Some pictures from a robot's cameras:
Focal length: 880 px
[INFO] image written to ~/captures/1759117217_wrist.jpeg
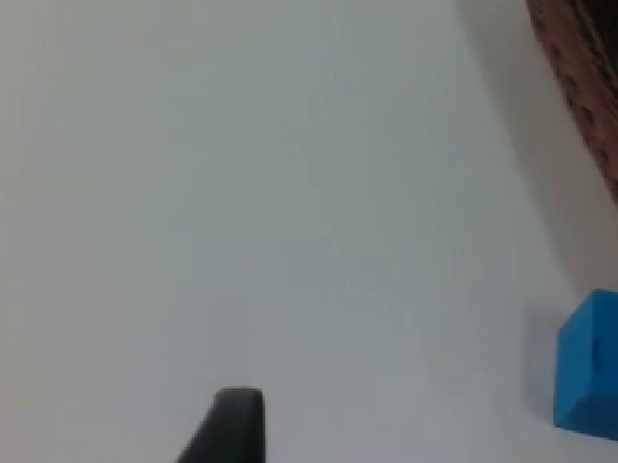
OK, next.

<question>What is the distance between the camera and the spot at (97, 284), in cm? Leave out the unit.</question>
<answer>43.9</answer>
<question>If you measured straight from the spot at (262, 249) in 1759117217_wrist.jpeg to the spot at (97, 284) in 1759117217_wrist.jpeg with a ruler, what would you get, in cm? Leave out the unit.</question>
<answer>8.4</answer>
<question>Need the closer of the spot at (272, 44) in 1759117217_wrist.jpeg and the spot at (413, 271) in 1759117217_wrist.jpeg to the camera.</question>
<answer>spot at (413, 271) in 1759117217_wrist.jpeg</answer>
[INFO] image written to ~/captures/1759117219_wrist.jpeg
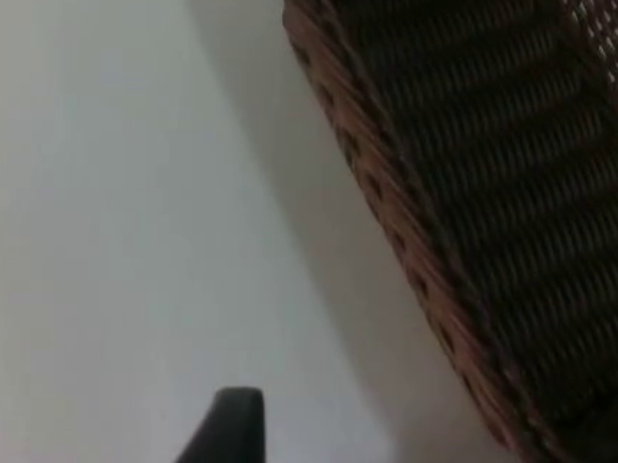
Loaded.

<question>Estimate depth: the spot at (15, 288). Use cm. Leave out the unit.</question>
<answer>35.7</answer>
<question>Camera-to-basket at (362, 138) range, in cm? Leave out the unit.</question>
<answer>37.2</answer>
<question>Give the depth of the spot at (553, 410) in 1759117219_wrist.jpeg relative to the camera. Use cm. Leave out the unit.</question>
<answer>38.7</answer>
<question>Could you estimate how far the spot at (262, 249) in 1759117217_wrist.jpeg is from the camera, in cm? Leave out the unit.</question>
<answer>45.7</answer>
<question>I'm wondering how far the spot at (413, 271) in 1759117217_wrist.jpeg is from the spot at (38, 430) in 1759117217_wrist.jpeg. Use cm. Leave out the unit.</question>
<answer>19.6</answer>
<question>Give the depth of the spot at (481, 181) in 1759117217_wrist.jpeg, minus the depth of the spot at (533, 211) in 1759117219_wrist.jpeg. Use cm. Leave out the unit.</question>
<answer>6.7</answer>
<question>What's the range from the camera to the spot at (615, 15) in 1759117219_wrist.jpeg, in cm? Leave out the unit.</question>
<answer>44.5</answer>
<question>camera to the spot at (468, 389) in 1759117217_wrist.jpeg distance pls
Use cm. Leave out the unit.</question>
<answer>42.7</answer>
